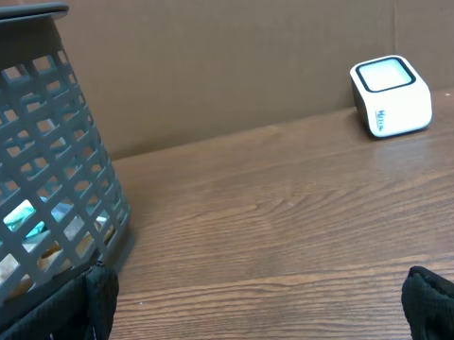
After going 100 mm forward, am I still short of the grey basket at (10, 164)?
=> Yep
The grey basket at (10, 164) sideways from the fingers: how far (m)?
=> For the grey basket at (10, 164): 0.199 m to the left.
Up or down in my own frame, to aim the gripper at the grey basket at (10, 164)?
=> For pointing at the grey basket at (10, 164), the required vertical shift in the tool frame is down.
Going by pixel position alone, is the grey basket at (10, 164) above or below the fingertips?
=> The grey basket at (10, 164) appears above the fingertips in the frame.
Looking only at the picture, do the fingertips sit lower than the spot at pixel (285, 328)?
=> Nope.
